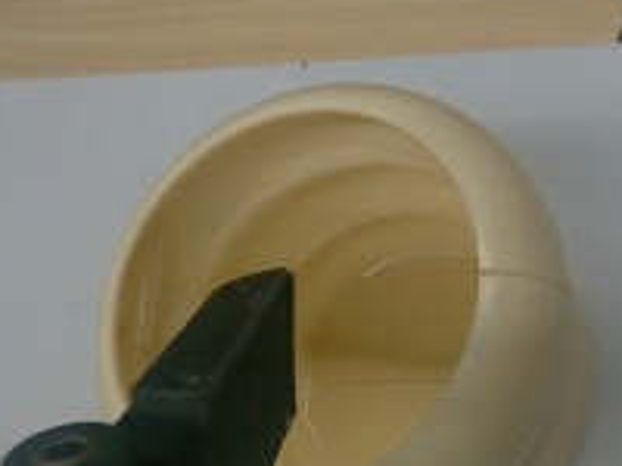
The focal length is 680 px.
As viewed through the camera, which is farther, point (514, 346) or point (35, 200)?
point (35, 200)

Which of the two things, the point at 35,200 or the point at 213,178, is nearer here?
the point at 213,178

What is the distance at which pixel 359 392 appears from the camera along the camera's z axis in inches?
8.32

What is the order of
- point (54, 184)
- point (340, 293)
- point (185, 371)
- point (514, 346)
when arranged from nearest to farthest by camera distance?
point (185, 371) < point (514, 346) < point (340, 293) < point (54, 184)

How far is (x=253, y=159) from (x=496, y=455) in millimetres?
87

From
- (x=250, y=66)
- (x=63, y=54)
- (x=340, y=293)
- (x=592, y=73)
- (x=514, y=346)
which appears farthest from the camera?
(x=63, y=54)

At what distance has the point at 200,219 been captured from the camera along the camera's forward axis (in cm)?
16.6

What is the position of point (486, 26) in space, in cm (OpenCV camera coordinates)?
(7.2, -8.4, 27.3)

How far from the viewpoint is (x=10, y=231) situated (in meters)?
0.322

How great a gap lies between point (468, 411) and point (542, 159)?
13.7 cm

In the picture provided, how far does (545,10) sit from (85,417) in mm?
238

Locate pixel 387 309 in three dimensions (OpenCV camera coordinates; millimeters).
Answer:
(24, 24, 207)

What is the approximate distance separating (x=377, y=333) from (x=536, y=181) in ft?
0.246

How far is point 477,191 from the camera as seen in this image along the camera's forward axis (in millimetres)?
123

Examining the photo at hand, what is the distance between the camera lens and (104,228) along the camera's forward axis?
0.981 ft

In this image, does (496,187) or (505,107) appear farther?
(505,107)

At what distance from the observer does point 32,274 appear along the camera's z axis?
30.7 cm

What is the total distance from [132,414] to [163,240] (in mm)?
91

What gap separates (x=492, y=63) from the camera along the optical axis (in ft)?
0.811

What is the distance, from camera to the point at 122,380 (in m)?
0.141

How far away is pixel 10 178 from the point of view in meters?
0.335

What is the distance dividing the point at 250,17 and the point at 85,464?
0.964 ft

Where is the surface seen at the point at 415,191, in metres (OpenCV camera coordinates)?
(0.027, -0.011, 0.175)
